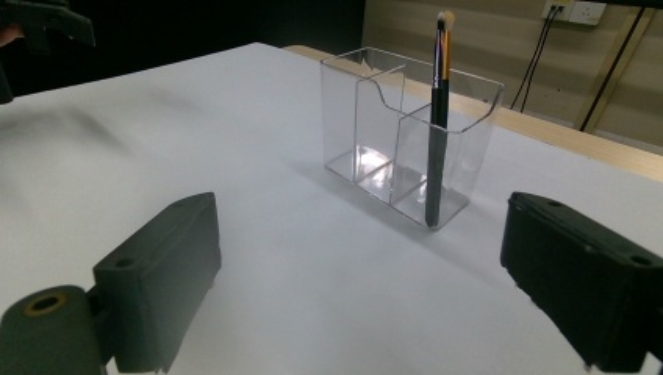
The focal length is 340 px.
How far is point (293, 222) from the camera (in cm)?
26.7
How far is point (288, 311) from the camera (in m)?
0.20
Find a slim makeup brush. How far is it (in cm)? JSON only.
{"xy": [444, 16], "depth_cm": 24.2}
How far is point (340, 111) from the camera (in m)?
0.27
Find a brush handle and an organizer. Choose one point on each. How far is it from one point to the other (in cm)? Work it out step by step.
Brush handle: pixel (440, 92), depth ≈ 24.5 cm
Organizer: pixel (379, 128), depth ≈ 24.9 cm
Difference in the image plane ≈ 5.1 cm
Depth difference = 24.9 - 24.5 = 0.4 cm
Straight-line distance = sqrt(difference in the image plane^2 + depth difference^2) = sqrt(5.1^2 + 0.4^2) = 5.1 cm
